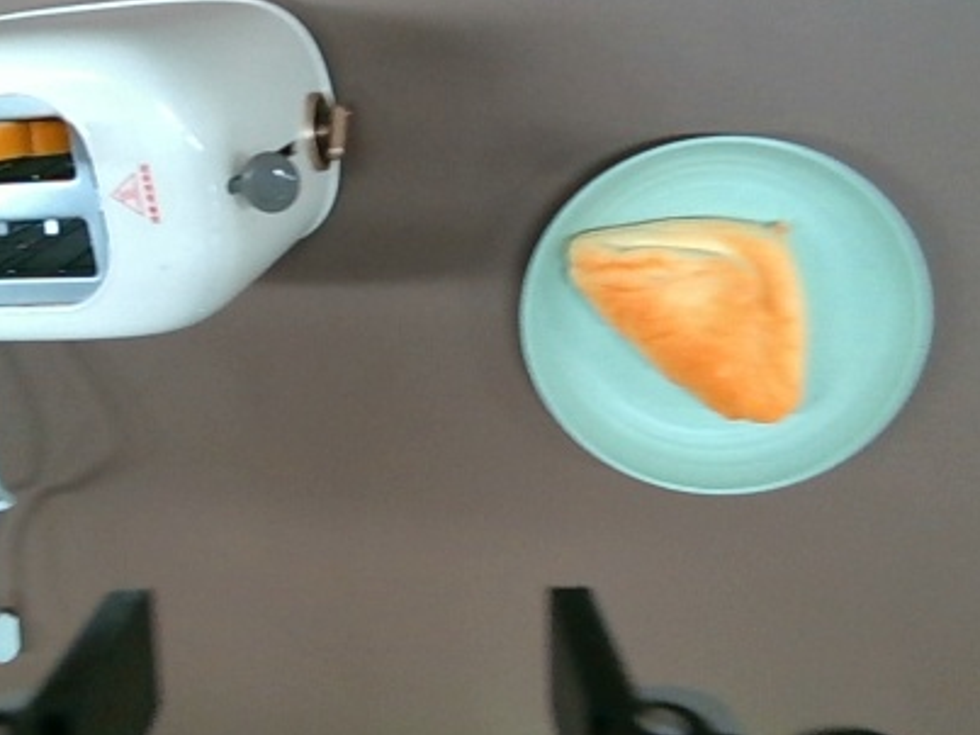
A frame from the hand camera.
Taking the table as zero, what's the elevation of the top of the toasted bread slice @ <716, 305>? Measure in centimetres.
roughly 4.7 cm
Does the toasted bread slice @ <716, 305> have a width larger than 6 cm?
yes
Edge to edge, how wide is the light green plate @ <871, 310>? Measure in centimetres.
roughly 20.5 cm
